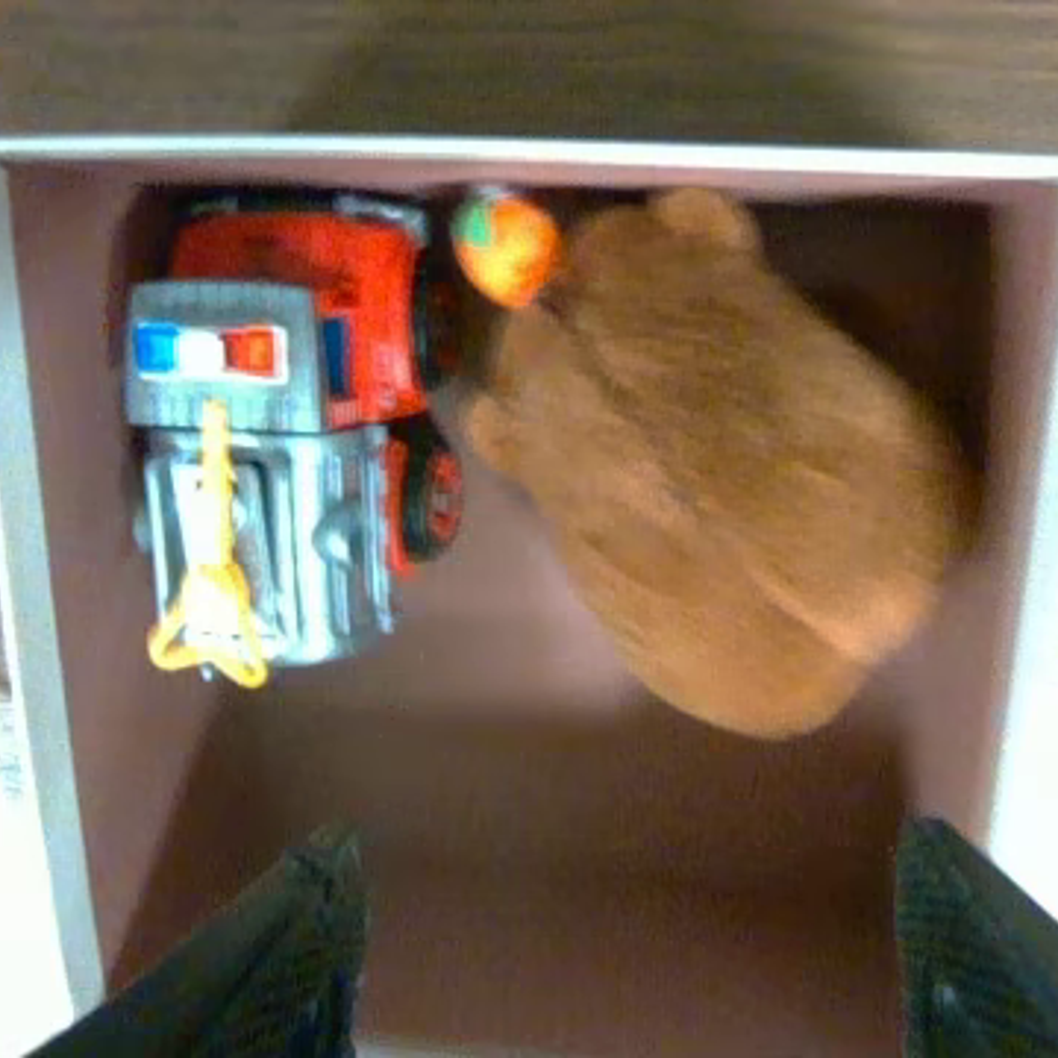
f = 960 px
Horizontal move in the image needed to bring the yellow toy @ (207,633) to the brown plush animal: right.
Vertical direction in the photo, the brown plush animal to the yellow toy: down.
